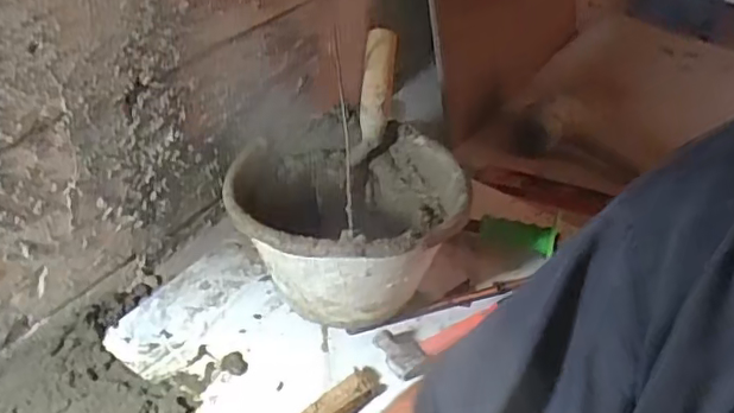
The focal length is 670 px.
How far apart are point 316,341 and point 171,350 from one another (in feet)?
0.496

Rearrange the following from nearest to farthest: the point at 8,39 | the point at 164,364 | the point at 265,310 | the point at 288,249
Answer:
the point at 8,39 < the point at 288,249 < the point at 164,364 < the point at 265,310

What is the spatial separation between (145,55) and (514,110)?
72.8cm

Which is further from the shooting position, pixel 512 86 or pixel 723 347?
pixel 512 86

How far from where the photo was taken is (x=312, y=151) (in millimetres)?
768

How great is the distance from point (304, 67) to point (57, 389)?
47.8cm

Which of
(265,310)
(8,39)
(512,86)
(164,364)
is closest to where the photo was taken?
(8,39)

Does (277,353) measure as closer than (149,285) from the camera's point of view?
Yes

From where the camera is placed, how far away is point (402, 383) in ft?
2.249

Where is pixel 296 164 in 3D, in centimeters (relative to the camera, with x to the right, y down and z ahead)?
(-8.0, -4.8, 76.7)

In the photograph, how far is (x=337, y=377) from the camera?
69.7 centimetres

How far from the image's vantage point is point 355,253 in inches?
24.09

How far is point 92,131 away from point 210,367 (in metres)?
0.262

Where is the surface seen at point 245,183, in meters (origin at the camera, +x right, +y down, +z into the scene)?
(-0.137, -0.026, 0.762)

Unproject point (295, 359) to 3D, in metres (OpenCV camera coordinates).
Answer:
(-0.076, 0.160, 0.709)

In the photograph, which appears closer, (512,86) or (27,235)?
(27,235)

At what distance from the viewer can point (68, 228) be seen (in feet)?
2.191

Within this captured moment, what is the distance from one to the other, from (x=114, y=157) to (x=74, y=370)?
219 mm

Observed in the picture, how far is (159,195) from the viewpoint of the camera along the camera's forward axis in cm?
74.9

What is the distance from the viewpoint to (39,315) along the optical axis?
27.34 inches

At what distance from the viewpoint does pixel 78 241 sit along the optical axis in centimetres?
68.6

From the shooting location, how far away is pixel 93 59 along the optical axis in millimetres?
603

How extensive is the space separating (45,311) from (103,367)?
0.281 feet
